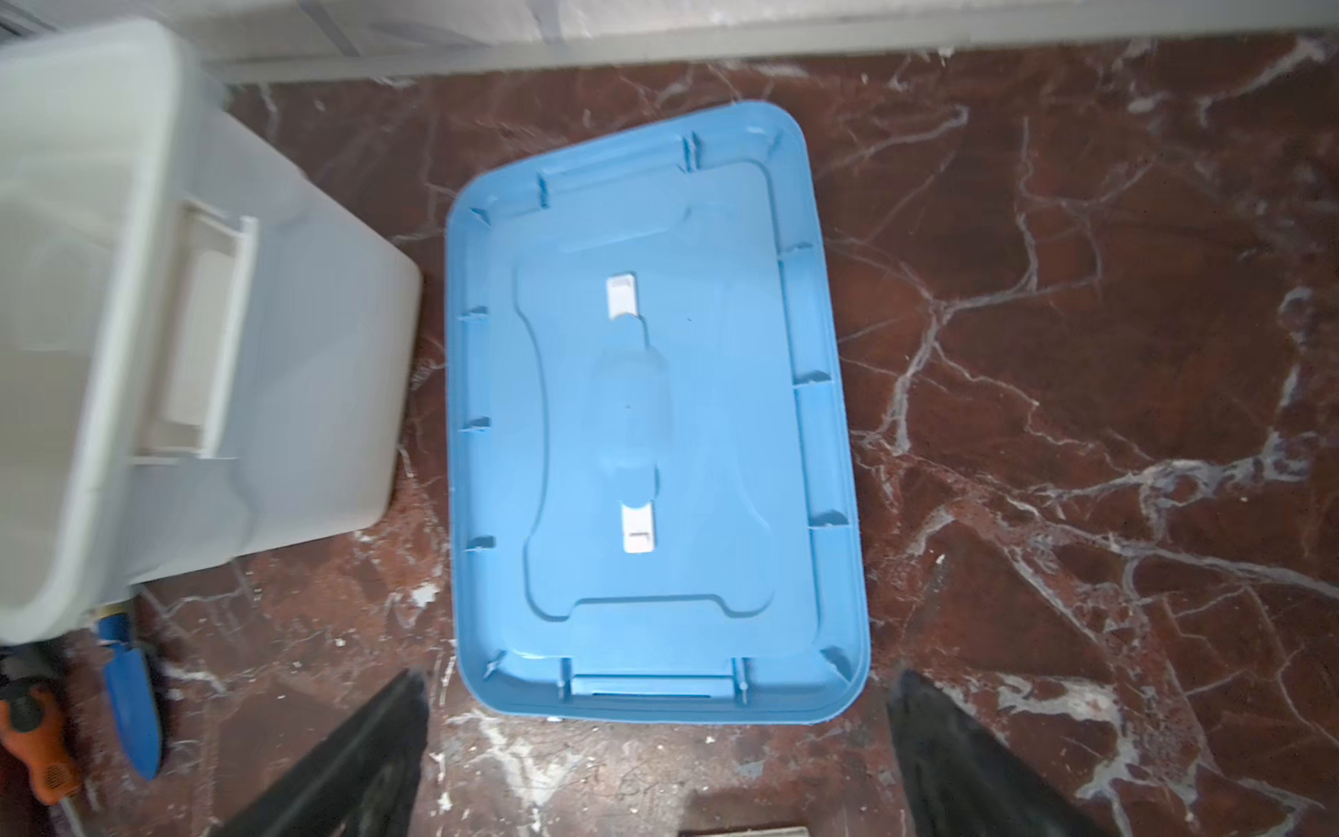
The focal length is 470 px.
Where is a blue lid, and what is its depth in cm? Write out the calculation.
Location: (657, 579)
Edge pixels: (622, 133), (669, 721)
Size in pixels = √((669 - 622)² + (721 - 133)²) = 590 px
Real size ≈ 34.0 cm
Distance from the camera = focal length · real size / size in pixels = 470 · 34.0 / 590 = 27.1 cm
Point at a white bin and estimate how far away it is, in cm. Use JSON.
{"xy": [211, 309], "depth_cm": 19.4}
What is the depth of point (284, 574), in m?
0.36
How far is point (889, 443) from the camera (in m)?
0.27
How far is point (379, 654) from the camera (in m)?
0.33
